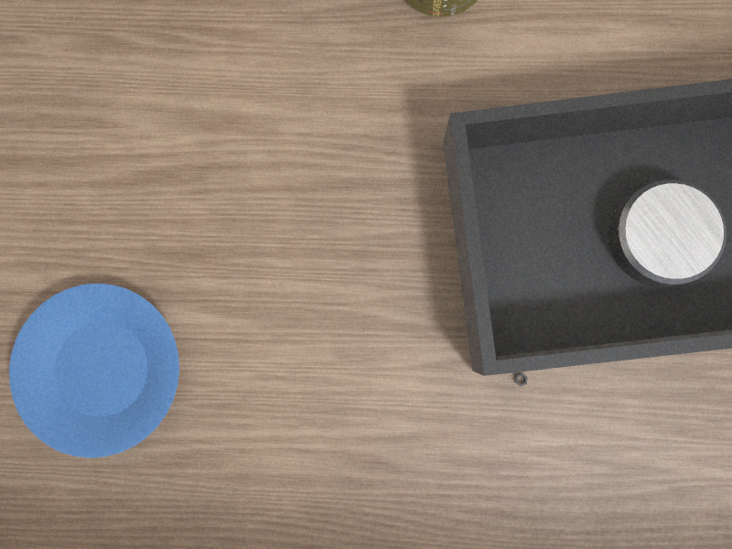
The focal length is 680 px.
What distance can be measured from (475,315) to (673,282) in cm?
16.7

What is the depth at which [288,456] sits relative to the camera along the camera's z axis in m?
0.571

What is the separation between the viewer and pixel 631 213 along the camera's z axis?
54.0 cm

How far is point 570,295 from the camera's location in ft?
1.873

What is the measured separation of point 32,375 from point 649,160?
0.557 meters

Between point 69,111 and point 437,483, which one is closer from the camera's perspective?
point 437,483

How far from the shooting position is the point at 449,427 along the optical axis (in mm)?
568

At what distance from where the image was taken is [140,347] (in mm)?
580

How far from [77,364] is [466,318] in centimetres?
33.5

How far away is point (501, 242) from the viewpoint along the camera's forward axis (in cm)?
57.7

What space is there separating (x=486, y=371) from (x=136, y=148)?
36.0 centimetres

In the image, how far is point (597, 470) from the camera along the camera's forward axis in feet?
1.836

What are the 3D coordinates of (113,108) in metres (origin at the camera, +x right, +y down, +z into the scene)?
(-0.226, -0.149, 0.605)

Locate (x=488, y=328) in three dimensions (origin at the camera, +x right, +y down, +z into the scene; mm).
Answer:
(90, 40, 500)

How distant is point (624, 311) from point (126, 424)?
16.89 inches

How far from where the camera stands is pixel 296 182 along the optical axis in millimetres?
592

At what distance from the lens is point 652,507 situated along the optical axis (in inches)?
21.86

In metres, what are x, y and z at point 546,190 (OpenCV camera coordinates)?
(0.155, -0.072, 0.580)

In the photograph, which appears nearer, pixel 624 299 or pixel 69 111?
pixel 624 299

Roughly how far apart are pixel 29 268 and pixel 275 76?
0.275 m
